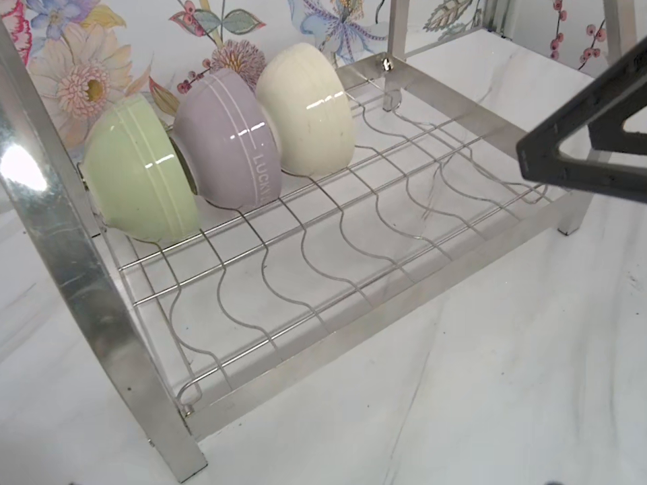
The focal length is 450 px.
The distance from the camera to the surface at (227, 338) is 37 cm.
